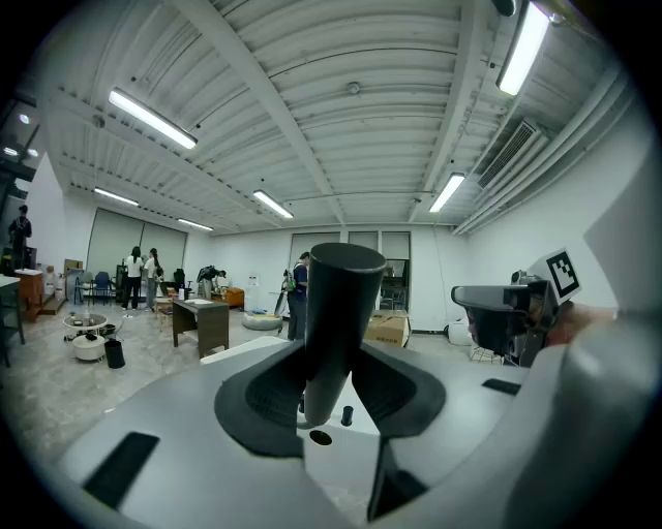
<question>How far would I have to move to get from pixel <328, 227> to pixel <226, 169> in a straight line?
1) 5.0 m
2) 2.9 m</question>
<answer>2)</answer>
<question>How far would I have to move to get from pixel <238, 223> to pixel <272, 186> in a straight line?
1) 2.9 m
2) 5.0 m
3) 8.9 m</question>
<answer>1)</answer>
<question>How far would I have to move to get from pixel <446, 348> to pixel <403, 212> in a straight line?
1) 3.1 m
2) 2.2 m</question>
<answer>1)</answer>
